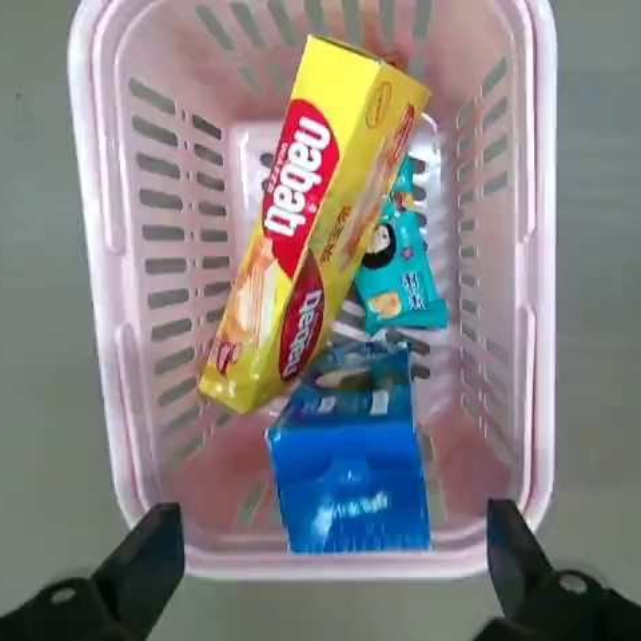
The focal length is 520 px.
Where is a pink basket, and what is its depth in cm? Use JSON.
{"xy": [180, 83], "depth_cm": 27.6}
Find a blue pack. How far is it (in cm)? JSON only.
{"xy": [343, 446], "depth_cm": 20.1}
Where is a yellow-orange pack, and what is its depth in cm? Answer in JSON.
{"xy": [353, 114], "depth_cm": 23.2}
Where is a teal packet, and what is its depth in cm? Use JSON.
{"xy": [394, 279], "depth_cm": 33.2}
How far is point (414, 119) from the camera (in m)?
0.296
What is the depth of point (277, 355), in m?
0.292
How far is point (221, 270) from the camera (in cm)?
33.8
